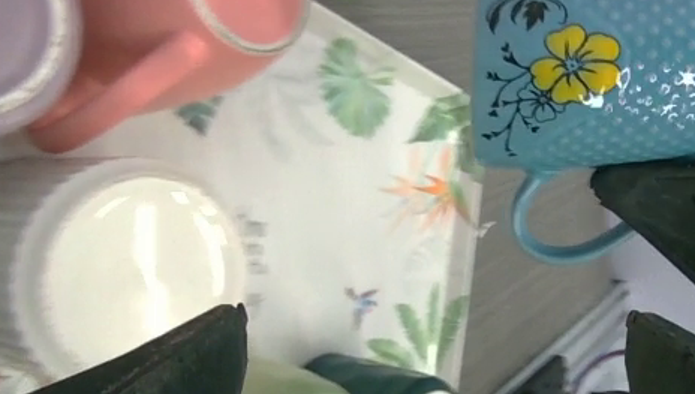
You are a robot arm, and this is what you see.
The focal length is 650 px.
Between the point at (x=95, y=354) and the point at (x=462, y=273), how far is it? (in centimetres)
34.9 centimetres
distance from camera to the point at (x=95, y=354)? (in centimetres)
21.8 centimetres
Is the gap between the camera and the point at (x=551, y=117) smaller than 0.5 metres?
yes
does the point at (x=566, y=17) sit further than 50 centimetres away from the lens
no
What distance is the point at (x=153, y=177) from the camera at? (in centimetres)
23.2 centimetres
